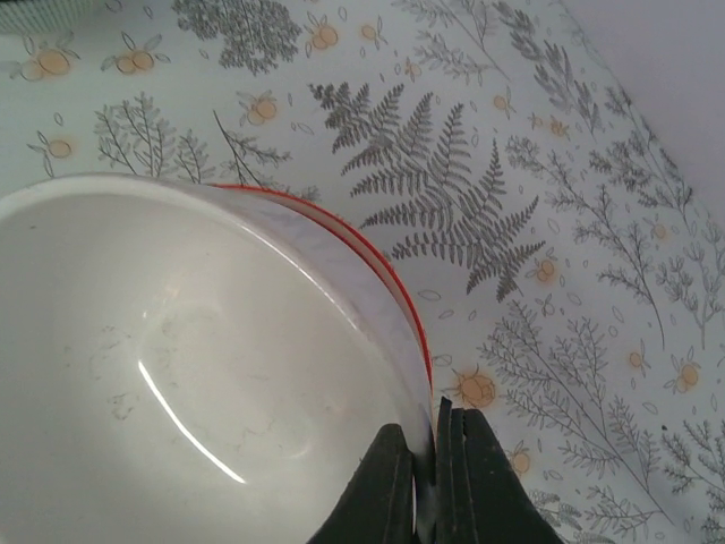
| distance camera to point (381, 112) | 27.3 centimeters |
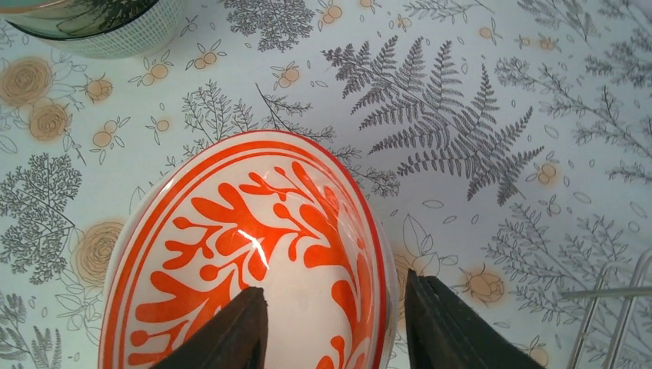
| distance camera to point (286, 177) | 12.4 centimeters |
